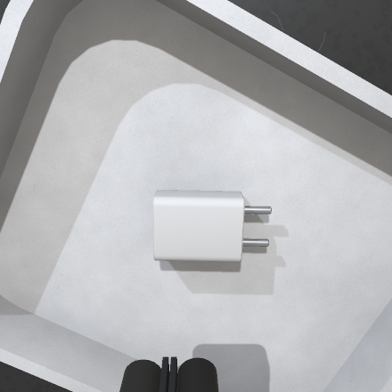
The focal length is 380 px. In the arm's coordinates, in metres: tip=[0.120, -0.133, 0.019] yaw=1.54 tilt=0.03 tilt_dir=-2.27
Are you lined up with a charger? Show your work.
Charger: pixel (201, 225)
Going straight down, the gripper lands at: (183, 256)
Offset right in the picture ≈ 0.012 m
Offset up in the picture ≈ 0.027 m
Picture right, in the arm's axes = (cos(yaw), sin(yaw)) = (cos(1.54), sin(1.54)) = (0.031, 1.000)
Picture up, in the arm's axes = (-sin(yaw), cos(yaw)) = (-1.000, 0.031)
Move = offset right × picture right + offset up × picture up = 0.012 × (0.031, 1.000) + 0.027 × (-1.000, 0.031) = (-0.027, 0.013) m
Target = tip + move = (0.120, -0.133) + (-0.027, 0.013) = (0.093, -0.120) m
Distance to move = √((-0.027)² + 0.013²) = 0.030 m
Lined up (within 0.02 m)? 0.030 ≥ 0.02, so no
